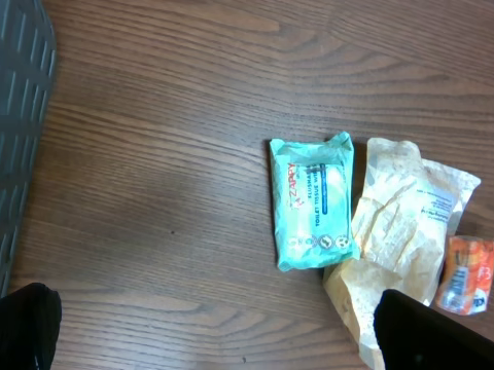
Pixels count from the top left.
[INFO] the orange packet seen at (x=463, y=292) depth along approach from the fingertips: 17 centimeters
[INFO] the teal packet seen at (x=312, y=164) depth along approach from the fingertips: 21 centimeters
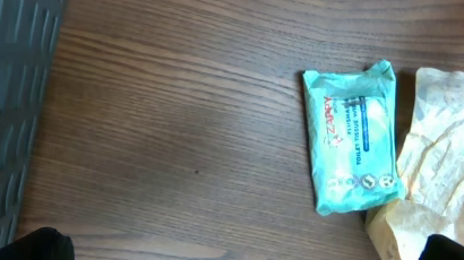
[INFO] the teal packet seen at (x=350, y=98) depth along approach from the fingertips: 21 centimeters
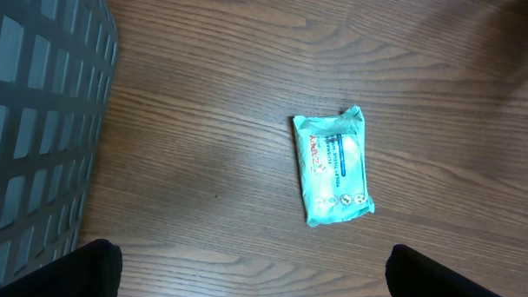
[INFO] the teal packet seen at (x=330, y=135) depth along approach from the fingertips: 22 centimeters
